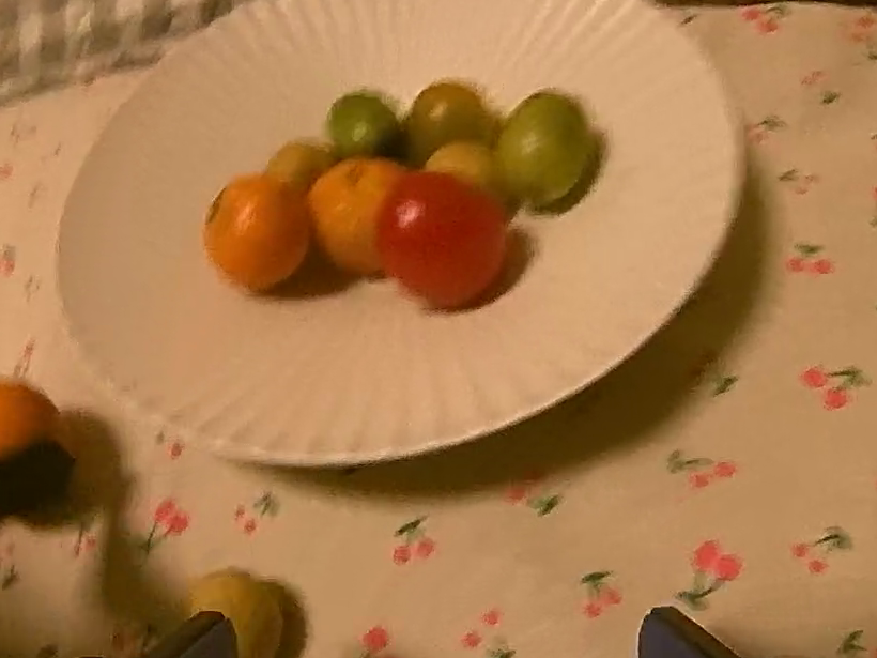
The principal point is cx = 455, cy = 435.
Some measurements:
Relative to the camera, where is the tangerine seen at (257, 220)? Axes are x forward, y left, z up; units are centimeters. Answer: (22.1, 5.3, 6.1)
